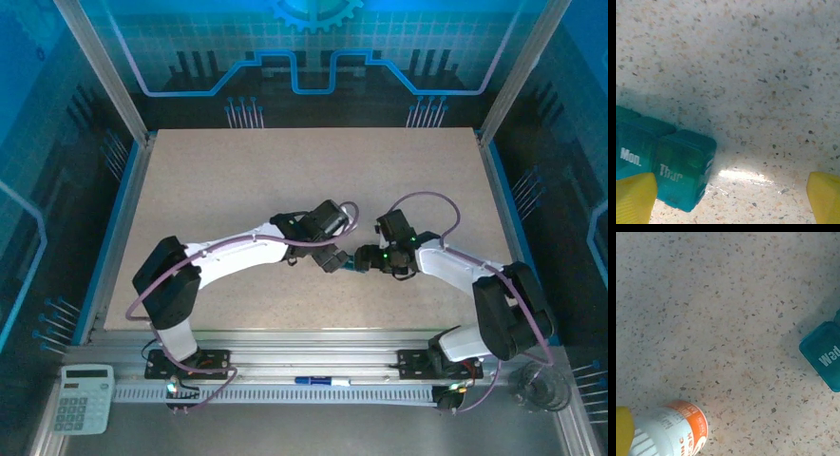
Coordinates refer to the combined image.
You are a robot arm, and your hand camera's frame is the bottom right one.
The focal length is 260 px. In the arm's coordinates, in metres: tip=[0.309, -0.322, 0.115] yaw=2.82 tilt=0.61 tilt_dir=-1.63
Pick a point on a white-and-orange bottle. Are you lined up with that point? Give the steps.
White-and-orange bottle: at (670, 437)
Going straight down, the gripper lands at: (783, 388)
Gap right in the picture ≈ -0.062 m
Gap up in the picture ≈ -0.024 m
Picture right, in the arm's axes = (cos(yaw), sin(yaw)) = (cos(2.82), sin(2.82)) = (-0.949, 0.316)
Picture up, in the arm's axes = (-sin(yaw), cos(yaw)) = (-0.316, -0.949)
Move = gap right × picture right + gap up × picture up = -0.062 × (-0.949, 0.316) + (-0.024) × (-0.316, -0.949) = (0.066, 0.003) m
New position = tip + move = (0.309, -0.322) + (0.066, 0.003) = (0.375, -0.319) m
Length of the move = √(0.066² + 0.003²) = 0.066 m
Lined up (within 0.02 m)? 0.066 ≥ 0.02, so no
